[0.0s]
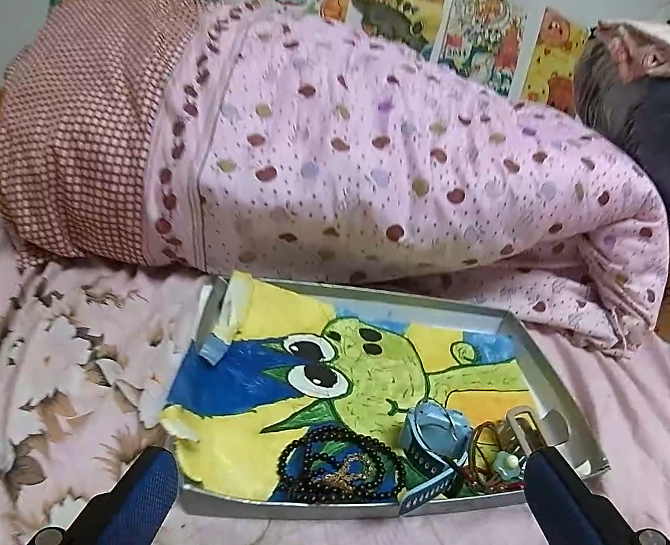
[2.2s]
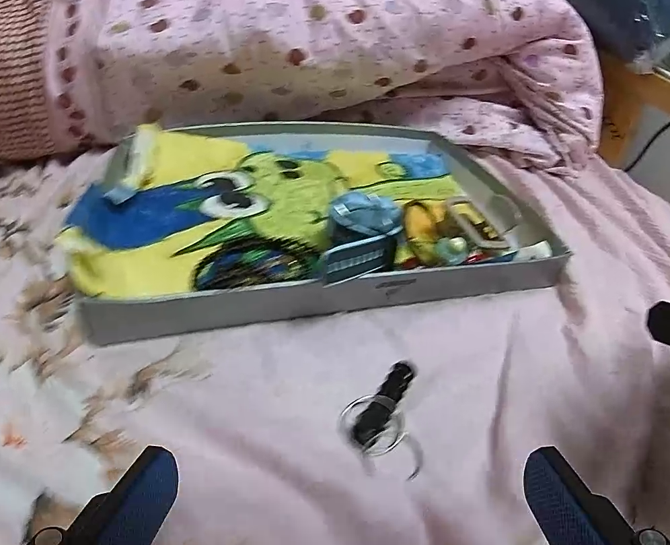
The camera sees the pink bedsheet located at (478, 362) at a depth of 227mm.
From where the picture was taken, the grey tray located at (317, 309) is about 238mm away.
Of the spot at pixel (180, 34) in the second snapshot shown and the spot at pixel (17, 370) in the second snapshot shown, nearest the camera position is the spot at pixel (17, 370) in the second snapshot shown.
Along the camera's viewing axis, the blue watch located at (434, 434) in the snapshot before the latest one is 272mm out.
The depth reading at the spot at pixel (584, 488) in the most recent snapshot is 73mm.
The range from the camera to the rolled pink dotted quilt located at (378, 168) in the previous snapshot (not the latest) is 398mm.
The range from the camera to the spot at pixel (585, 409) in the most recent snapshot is 206mm.
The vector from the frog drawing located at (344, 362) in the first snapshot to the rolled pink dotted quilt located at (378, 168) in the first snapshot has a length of 191mm.
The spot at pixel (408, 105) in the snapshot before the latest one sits 439mm from the camera.
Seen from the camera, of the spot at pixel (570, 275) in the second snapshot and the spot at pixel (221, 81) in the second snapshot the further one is the spot at pixel (221, 81) in the second snapshot.
